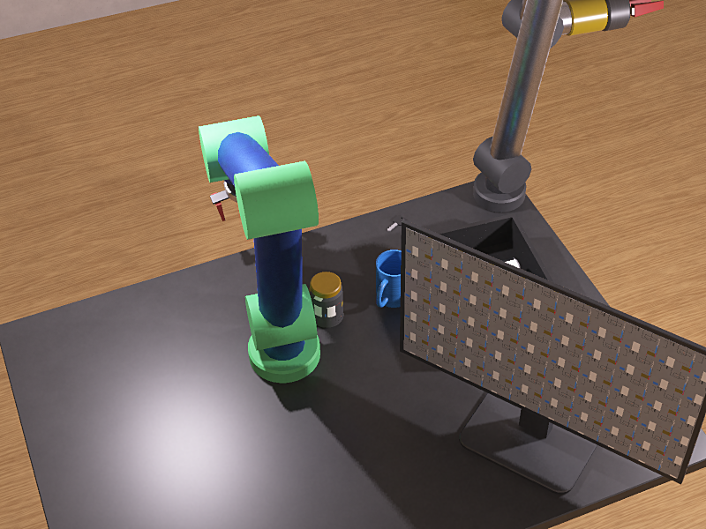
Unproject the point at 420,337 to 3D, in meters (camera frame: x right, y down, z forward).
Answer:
(0.120, 0.130, 2.087)

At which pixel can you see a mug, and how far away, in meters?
(388,279), 2.264 meters

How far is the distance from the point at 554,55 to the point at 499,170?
78.96 inches

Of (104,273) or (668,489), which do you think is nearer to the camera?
(668,489)

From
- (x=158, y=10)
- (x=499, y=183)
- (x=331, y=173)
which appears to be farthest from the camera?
(x=158, y=10)

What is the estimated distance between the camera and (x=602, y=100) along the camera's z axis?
411.3cm

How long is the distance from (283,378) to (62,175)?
1975mm

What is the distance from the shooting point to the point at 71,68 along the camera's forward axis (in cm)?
429.9

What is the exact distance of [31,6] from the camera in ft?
14.367

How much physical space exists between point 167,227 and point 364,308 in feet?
5.071

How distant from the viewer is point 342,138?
400.0cm

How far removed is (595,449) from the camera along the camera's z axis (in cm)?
208.3

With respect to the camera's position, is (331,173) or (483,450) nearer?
(483,450)

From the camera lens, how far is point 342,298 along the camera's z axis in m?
2.266

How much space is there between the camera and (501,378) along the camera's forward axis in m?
2.033

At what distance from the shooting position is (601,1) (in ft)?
7.642

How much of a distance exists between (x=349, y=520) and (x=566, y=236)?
186.9 centimetres

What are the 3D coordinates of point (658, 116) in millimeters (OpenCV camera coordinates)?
(1057, -511, 4046)
